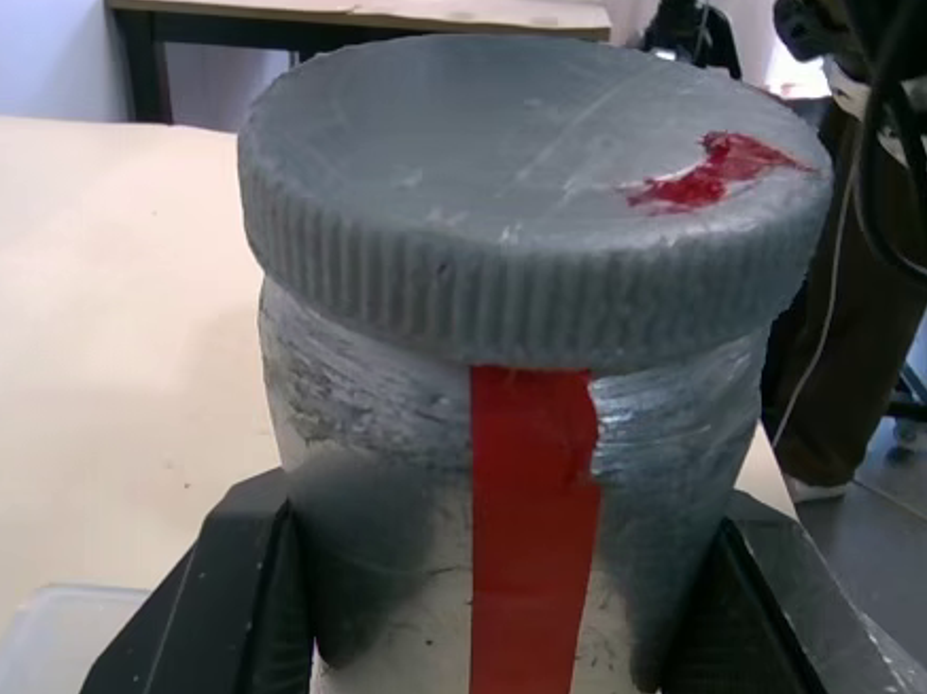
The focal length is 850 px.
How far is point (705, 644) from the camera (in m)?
0.077
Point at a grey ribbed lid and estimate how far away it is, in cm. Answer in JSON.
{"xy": [467, 196], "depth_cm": 5.9}
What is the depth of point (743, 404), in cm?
6.6
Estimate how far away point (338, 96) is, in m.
0.073
